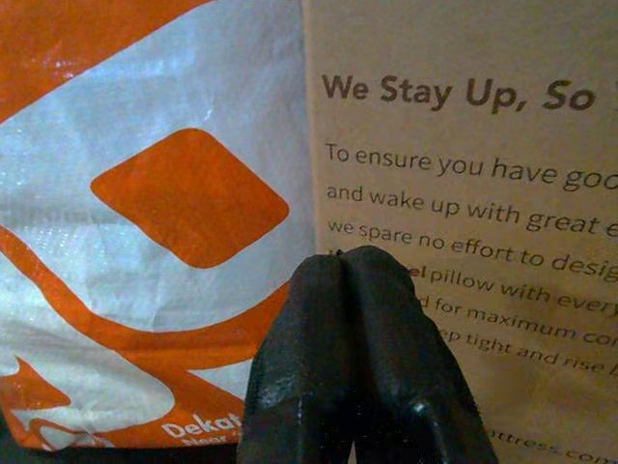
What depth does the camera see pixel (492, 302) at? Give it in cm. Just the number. 13.7
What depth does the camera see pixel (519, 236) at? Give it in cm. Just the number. 12.2
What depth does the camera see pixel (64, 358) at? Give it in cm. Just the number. 23.9
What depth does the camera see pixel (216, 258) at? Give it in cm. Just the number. 18.7
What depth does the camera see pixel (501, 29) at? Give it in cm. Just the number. 9.4
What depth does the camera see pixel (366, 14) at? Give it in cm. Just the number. 10.2
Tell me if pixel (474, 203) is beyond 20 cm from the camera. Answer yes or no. No.
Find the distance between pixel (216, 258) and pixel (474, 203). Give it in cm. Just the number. 11.7
